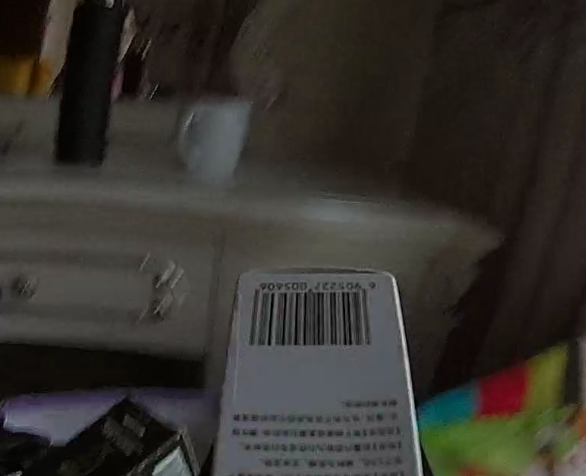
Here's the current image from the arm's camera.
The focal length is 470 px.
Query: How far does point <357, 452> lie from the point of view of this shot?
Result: 80mm
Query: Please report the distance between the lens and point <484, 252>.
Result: 602mm
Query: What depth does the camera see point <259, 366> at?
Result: 95mm
